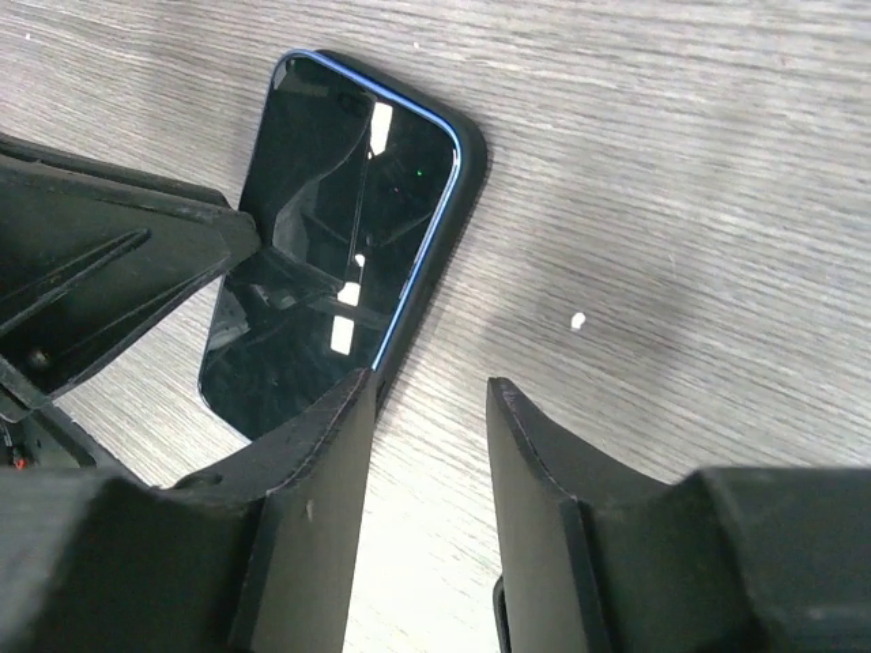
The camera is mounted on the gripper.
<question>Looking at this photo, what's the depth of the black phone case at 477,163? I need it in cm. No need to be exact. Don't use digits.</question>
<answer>fifteen centimetres</answer>
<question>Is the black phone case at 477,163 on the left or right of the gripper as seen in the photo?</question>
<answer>right</answer>
